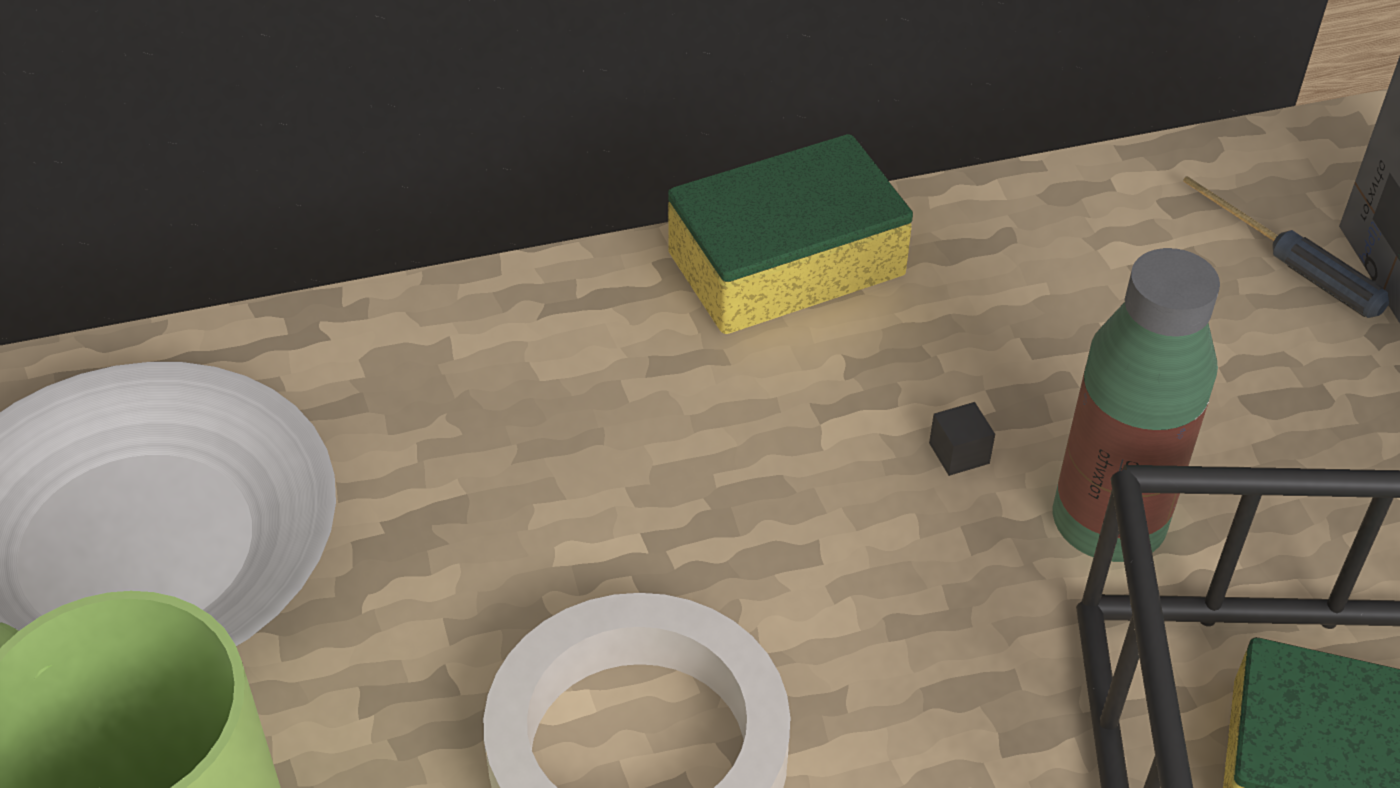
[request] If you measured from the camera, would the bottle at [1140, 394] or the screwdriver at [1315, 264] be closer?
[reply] bottle
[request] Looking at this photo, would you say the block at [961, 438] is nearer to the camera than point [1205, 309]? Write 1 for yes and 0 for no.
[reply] 0
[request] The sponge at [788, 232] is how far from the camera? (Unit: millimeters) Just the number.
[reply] 795
